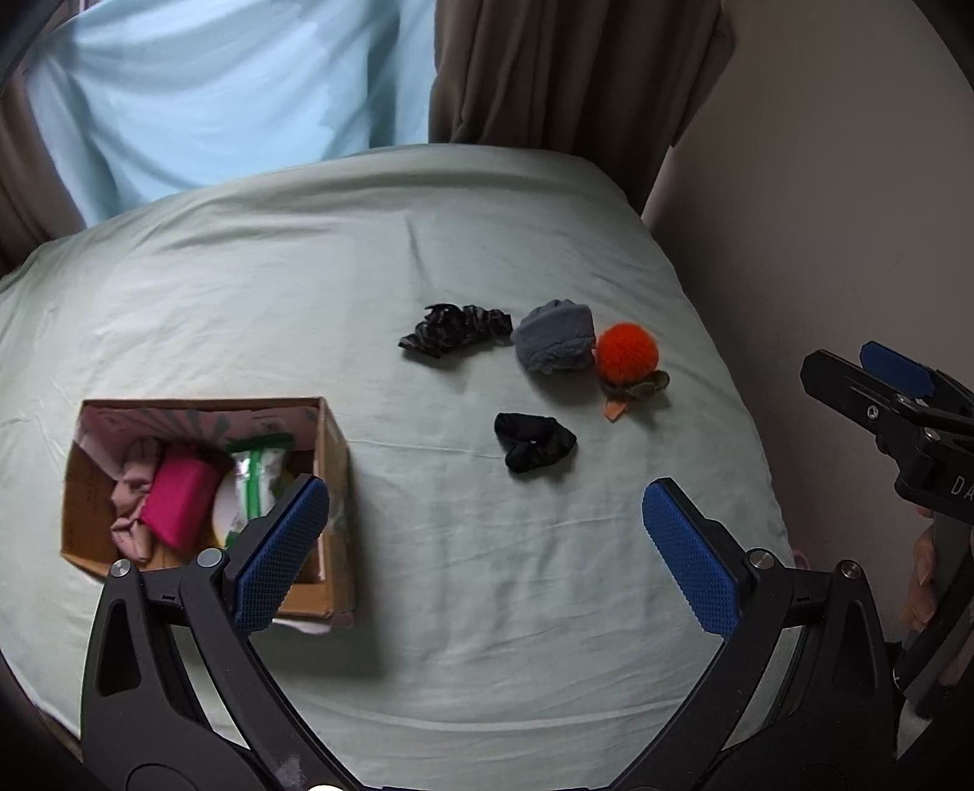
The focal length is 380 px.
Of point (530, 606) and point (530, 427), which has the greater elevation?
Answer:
point (530, 427)
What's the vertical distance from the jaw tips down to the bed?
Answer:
8.3 in
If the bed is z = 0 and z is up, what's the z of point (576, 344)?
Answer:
2.2 in
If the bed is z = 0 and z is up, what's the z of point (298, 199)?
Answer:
1.0 in
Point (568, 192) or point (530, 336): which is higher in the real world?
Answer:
point (530, 336)
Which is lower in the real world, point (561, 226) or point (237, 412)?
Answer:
point (561, 226)
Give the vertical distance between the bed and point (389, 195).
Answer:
0.6 in
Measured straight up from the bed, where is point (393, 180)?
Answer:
1.2 in
